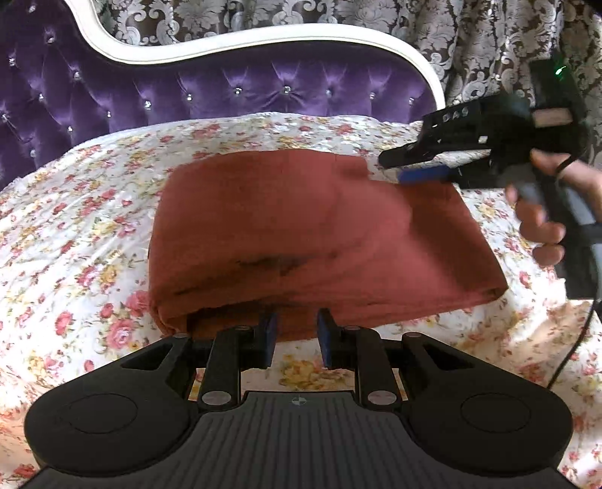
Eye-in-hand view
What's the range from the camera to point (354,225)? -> approximately 25.1 cm
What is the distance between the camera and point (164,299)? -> approximately 18.5 cm
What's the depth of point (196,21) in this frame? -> approximately 42.4 cm
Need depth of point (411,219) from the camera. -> approximately 27.7 cm
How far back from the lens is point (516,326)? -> approximately 22.5 cm
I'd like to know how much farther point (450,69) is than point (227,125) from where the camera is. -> approximately 8.5 cm
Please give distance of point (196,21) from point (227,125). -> approximately 28.4 cm
